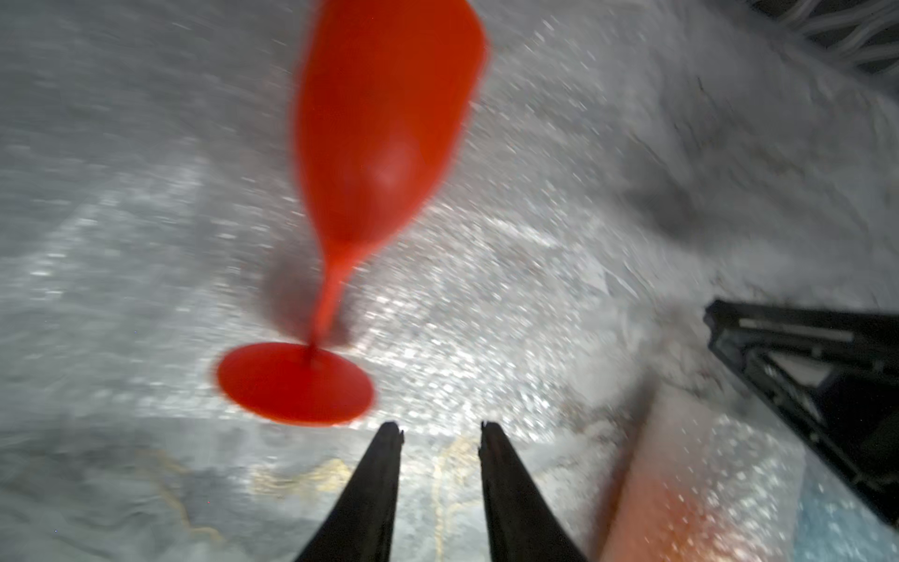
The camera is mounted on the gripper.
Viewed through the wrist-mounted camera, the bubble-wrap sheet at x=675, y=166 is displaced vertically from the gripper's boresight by 4.2 cm up.
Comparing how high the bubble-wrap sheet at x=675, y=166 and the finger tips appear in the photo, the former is higher.
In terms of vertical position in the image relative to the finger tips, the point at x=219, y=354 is further up.
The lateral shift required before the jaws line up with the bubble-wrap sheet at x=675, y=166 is 19.0 cm to the right.
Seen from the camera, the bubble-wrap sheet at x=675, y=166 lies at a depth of 25.6 cm.
